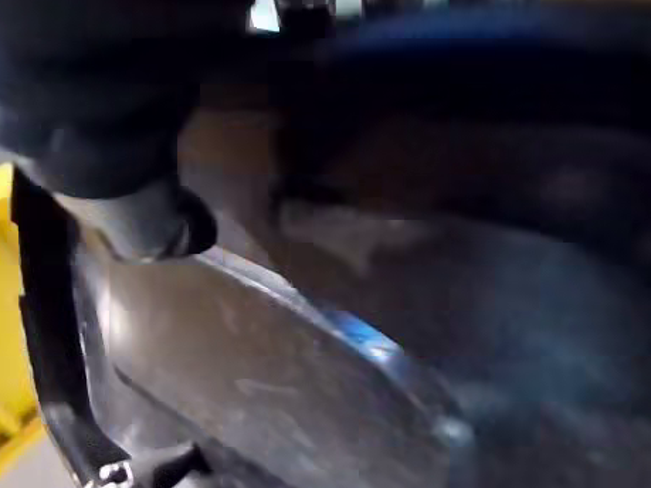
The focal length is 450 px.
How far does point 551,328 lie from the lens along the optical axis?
10.5 centimetres

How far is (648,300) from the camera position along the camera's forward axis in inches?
3.38

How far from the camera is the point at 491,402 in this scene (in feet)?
0.402

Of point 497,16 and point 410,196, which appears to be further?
point 410,196

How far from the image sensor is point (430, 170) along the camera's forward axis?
0.313 ft

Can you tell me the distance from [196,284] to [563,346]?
0.121 meters

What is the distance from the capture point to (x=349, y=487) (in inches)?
6.10

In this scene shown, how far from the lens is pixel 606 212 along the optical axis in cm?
8.3

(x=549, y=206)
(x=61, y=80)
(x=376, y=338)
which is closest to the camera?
(x=61, y=80)

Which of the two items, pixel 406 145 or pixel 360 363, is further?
pixel 360 363

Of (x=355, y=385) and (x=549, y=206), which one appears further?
(x=355, y=385)

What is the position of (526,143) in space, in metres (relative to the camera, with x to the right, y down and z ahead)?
(0.036, -0.018, 0.081)

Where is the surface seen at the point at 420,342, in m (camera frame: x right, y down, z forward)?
(0.027, 0.029, 0.127)

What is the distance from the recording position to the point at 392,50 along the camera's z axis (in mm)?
74

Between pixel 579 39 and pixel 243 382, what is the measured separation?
5.88 inches

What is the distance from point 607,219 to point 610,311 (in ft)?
0.070

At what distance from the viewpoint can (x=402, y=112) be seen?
84 mm

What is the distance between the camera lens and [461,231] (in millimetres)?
100

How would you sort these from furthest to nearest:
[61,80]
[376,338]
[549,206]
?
1. [376,338]
2. [549,206]
3. [61,80]

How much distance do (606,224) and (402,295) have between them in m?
0.056

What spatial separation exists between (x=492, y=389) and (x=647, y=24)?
0.092 m

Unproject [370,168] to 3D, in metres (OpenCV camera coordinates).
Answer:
(0.010, -0.016, 0.094)
